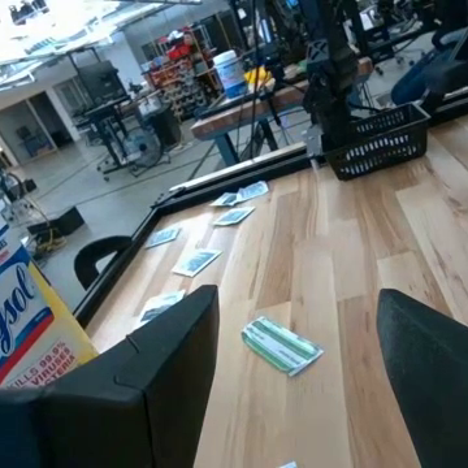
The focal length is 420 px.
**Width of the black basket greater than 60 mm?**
yes

